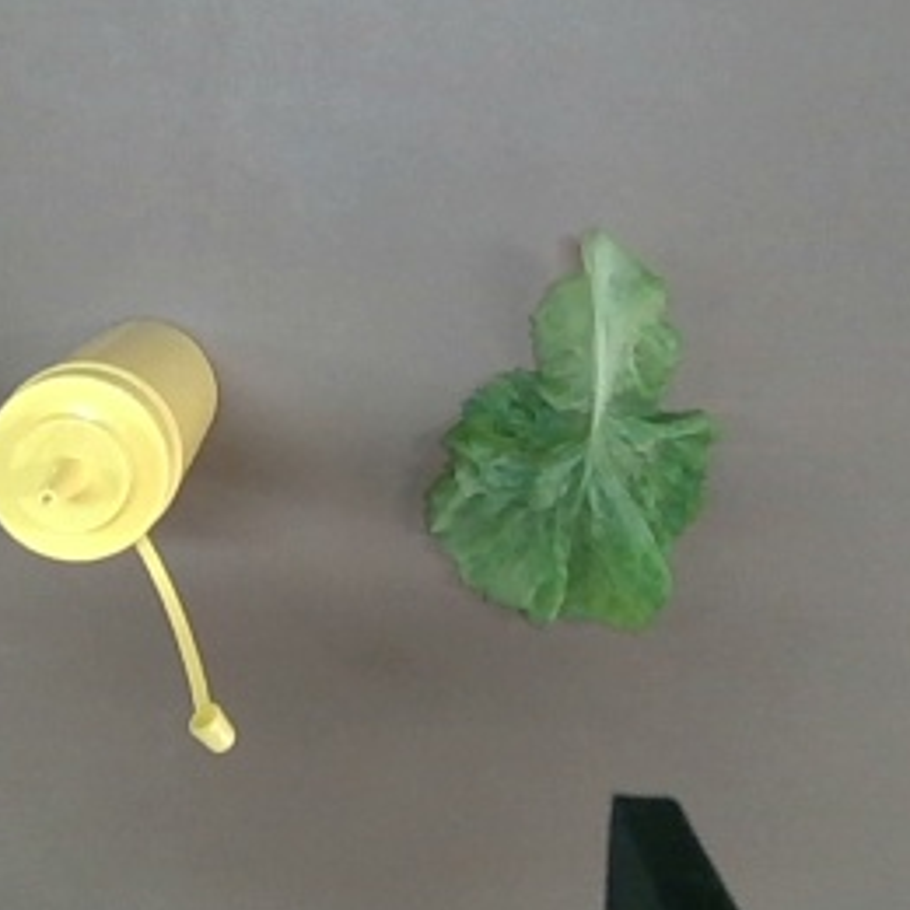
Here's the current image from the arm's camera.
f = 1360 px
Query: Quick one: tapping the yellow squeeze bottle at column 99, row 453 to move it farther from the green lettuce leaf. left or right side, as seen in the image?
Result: right
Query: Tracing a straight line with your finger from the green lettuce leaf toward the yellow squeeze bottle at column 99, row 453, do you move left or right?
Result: left
